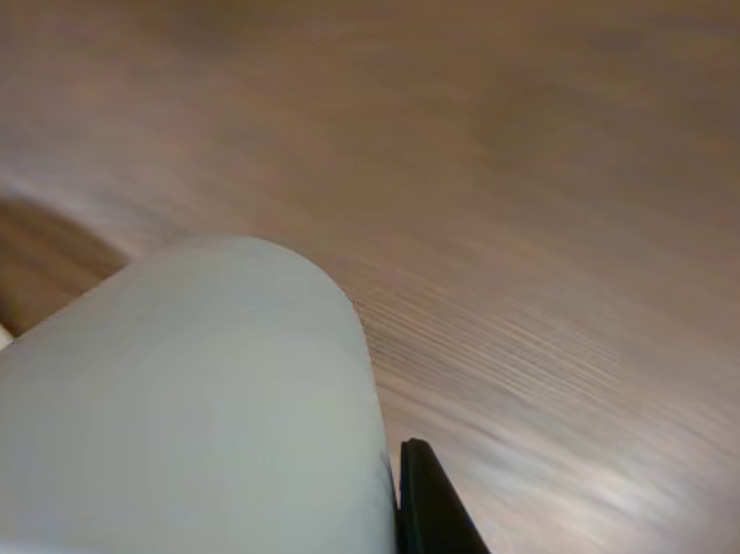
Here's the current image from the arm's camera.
- Order point (x=338, y=496) and point (x=497, y=145) by distance to the camera: which is closest?
- Point (x=338, y=496).
- I need to know which is nearer the camera, point (x=562, y=500) or point (x=454, y=60).
- Point (x=454, y=60).
- Checking: how far is point (x=712, y=371) from my camera right now, in cm?
- 19.6 cm.
- Camera distance of point (x=527, y=297), in cm?
- 19.4 cm.
- Let me know whether point (x=415, y=205) is farther from the camera than 10 cm.
- Yes.
- How far off is point (x=527, y=297) from point (x=454, y=60), in cm?
- 8.1 cm.
